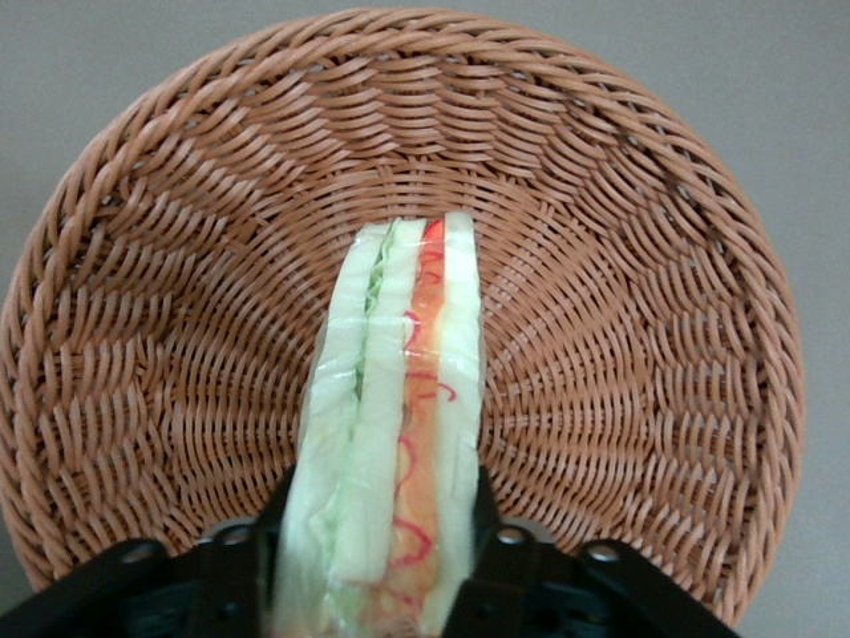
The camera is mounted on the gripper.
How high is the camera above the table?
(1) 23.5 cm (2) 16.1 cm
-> (1)
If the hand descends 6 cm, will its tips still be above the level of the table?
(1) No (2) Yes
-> (2)
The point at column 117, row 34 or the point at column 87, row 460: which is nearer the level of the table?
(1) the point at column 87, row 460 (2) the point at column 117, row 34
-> (2)
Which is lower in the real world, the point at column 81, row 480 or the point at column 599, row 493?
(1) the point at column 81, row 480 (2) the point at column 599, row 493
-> (2)
